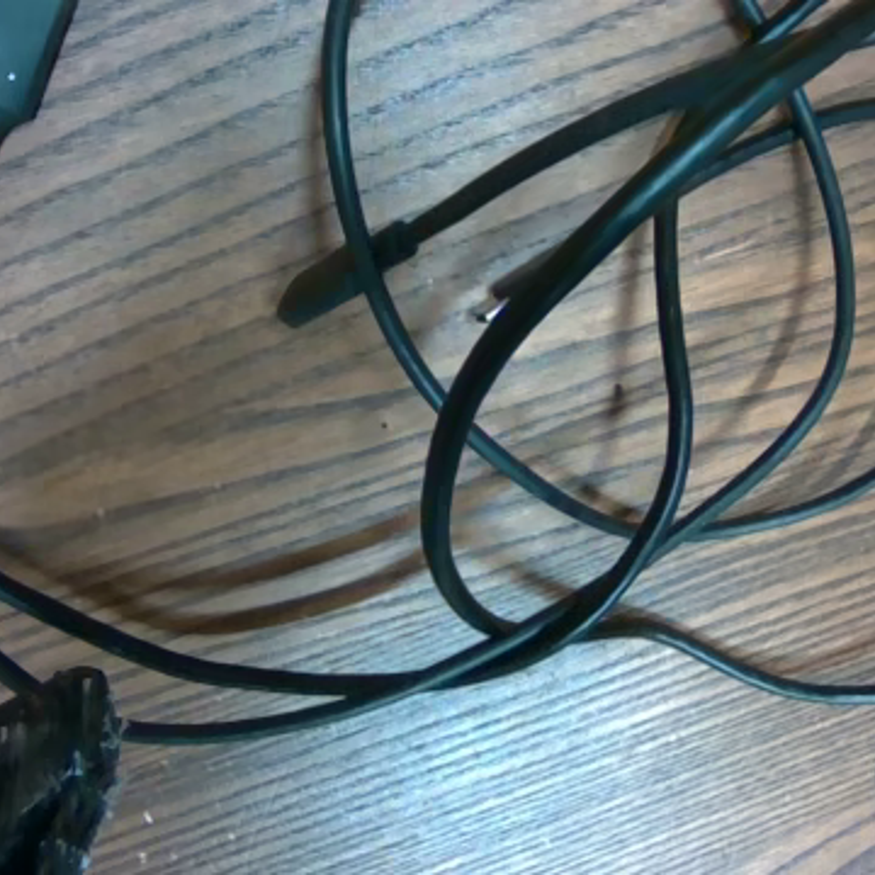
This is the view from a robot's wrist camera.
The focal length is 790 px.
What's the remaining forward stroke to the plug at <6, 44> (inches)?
3 inches
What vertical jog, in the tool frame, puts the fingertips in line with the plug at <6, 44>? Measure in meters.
up 0.07 meters
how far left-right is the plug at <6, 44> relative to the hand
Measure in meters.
left 0.09 meters
